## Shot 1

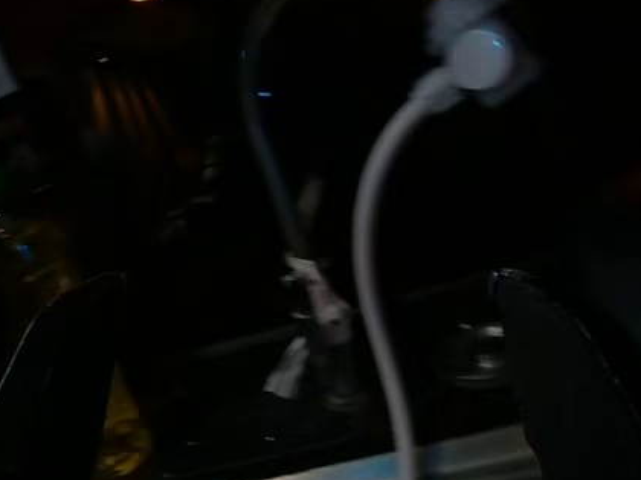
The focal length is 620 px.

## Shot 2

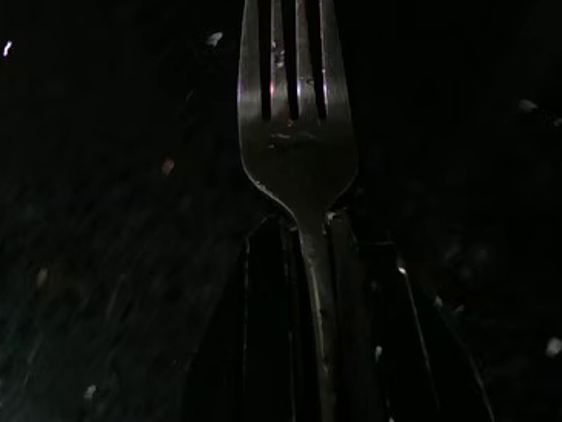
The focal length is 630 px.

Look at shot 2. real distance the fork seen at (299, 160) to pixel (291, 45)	1.3in
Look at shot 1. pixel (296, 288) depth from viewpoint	16.3in
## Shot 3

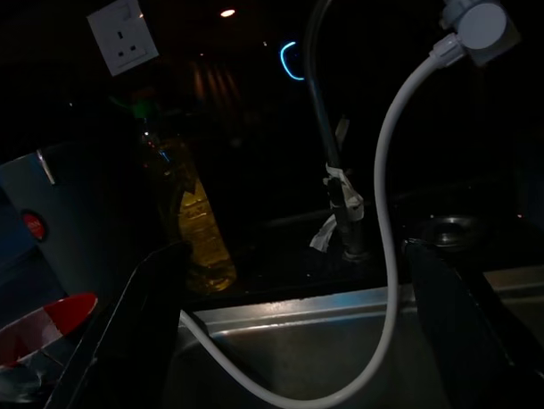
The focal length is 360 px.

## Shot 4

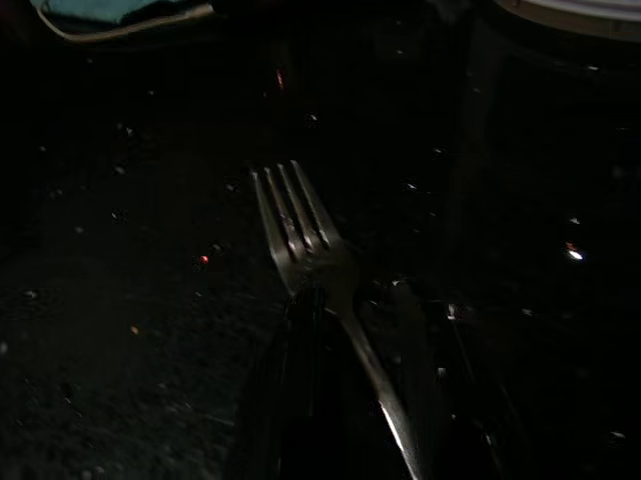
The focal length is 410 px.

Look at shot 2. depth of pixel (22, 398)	5.7in
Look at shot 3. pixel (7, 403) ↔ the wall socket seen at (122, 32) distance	17.3in
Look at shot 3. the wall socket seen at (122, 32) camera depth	18.4in
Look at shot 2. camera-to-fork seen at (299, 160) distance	4.7in
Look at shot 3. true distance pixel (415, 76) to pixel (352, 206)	5.8in
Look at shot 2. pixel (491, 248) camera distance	6.6in
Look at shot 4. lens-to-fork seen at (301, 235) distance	5.6in
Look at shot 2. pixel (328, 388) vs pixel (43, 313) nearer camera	Pixel (328, 388)
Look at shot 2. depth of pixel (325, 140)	4.8in
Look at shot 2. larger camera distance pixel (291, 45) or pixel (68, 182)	Pixel (68, 182)
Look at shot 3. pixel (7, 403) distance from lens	13.3in
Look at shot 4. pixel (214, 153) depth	7.5in
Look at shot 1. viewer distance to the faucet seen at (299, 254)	17.3in
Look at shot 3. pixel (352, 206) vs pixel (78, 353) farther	Pixel (352, 206)
